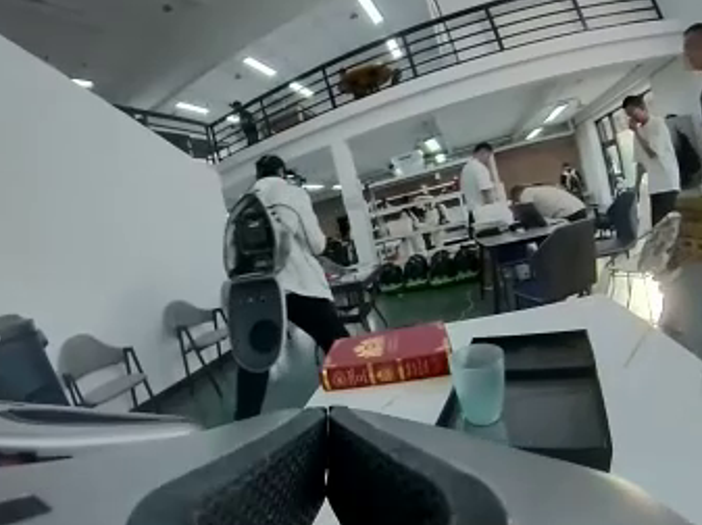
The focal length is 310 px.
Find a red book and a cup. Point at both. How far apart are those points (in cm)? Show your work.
Red book: pixel (409, 355), depth ~ 58.1 cm
Cup: pixel (478, 365), depth ~ 40.5 cm
Gap across the image ~ 6.5 cm
Depth gap = 58.1 - 40.5 = 17.6 cm
Straight-line distance = sqrt(gap across the image**2 + depth gap**2) = sqrt(6.5**2 + 17.6**2) = 18.8 cm
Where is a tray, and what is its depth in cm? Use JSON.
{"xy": [553, 394], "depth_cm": 38.6}
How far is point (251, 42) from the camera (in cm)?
448.6
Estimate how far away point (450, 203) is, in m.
4.083
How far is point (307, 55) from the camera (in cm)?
479.8
